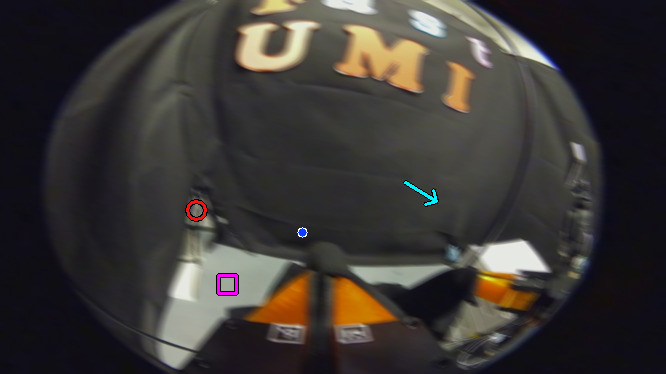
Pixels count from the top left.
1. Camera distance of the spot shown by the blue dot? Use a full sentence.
The estimated depth of the spot shown by the blue dot from the camera is 0.999 metres.
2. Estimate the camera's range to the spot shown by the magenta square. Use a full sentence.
The spot shown by the magenta square lies at roughly 0.726 metres from the camera.
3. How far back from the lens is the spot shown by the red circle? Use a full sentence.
The photo places the spot shown by the red circle at a depth of 0.774 metres.
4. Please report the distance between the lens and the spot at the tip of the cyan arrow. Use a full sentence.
Relative to the camera, the spot at the tip of the cyan arrow sits at a depth of 0.884 metres.
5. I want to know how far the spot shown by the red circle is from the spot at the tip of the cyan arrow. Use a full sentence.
The actual distance between the spot shown by the red circle and the spot at the tip of the cyan arrow is close to 1.258 metres.
